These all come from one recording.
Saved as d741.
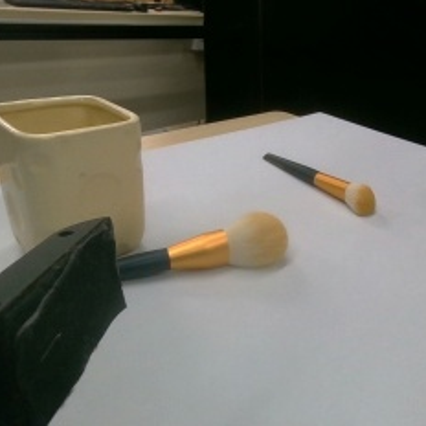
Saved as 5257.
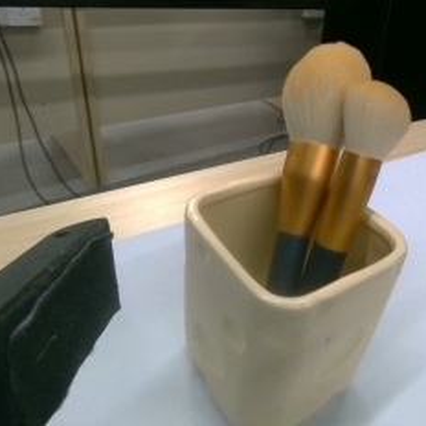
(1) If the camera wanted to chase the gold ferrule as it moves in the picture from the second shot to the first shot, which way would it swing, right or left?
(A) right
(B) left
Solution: (B) left
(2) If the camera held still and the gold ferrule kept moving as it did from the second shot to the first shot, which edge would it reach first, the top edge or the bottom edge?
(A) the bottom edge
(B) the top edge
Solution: (A) the bottom edge
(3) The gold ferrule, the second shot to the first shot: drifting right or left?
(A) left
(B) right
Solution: (A) left
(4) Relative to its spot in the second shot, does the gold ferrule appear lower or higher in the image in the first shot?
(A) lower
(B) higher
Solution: (A) lower
